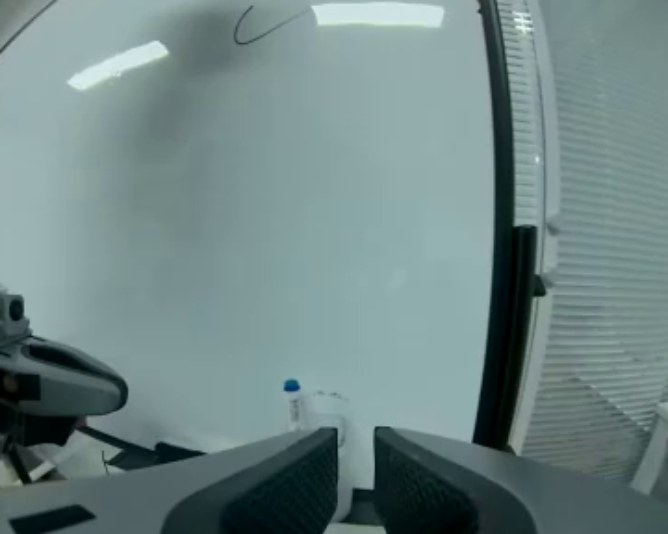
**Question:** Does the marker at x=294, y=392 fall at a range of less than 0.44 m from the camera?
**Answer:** yes

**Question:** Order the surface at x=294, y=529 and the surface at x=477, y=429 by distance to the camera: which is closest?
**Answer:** the surface at x=294, y=529

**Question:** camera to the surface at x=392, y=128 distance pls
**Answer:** 0.248 m

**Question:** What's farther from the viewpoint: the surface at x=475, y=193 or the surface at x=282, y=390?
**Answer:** the surface at x=282, y=390

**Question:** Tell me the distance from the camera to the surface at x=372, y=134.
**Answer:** 0.252 m

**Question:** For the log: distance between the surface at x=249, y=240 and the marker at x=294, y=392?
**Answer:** 0.166 m

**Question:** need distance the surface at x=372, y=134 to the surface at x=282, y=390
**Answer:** 0.276 m

